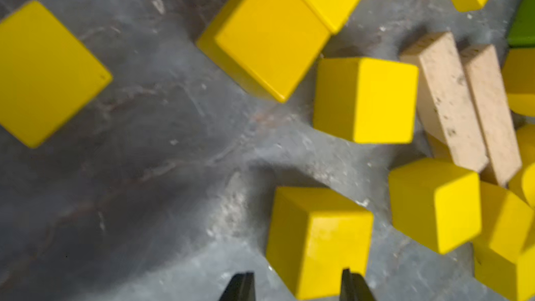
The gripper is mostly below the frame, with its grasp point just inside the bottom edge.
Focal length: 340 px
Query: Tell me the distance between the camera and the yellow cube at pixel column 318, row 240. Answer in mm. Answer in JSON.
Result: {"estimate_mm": 119}
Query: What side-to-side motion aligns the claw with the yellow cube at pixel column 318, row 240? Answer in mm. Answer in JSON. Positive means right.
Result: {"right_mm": 9}
